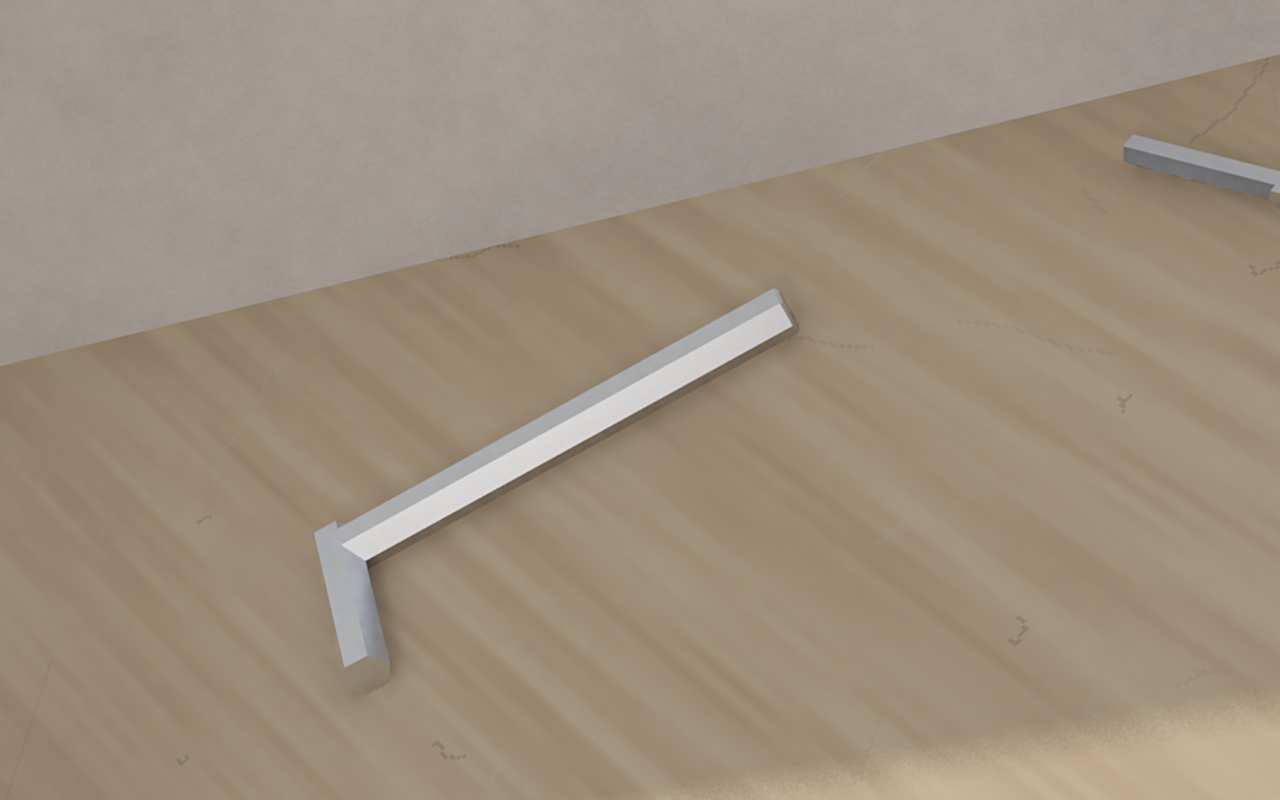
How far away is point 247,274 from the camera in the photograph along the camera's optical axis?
624 mm

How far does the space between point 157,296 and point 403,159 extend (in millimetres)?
60

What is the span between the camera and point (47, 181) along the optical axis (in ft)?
2.02

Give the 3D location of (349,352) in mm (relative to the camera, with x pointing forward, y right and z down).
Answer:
(608, -47, -8)

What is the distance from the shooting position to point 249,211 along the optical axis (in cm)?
61.2

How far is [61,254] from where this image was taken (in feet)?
2.06

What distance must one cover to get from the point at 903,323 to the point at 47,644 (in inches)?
5.86

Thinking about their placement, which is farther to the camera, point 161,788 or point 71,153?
point 71,153

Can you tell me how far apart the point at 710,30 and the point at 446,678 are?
0.11 m

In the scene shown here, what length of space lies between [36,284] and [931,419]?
0.18m

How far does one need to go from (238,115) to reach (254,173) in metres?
0.01

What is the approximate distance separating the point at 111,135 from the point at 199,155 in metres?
0.01

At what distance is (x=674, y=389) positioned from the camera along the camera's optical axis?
0.56 meters

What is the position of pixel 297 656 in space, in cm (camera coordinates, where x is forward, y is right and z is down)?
(56.4, -5.2, 3.9)

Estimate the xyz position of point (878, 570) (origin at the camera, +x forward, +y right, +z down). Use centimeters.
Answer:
(51.8, 3.3, 2.4)

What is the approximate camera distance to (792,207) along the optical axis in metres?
0.58

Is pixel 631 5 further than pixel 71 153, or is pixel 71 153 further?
pixel 71 153

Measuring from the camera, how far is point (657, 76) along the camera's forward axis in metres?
0.57

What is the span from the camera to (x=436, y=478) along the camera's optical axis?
56.5cm

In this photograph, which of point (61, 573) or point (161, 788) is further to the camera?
point (61, 573)

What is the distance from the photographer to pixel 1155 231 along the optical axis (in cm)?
53.7
